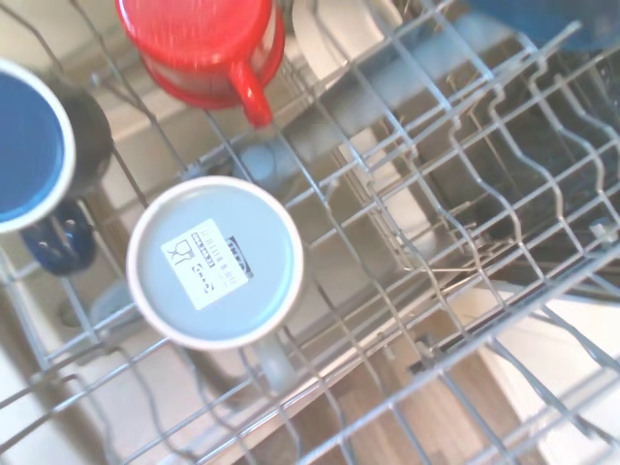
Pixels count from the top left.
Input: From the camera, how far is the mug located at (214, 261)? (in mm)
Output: Its depth is about 254 mm.
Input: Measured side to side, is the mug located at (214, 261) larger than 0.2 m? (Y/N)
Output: N.
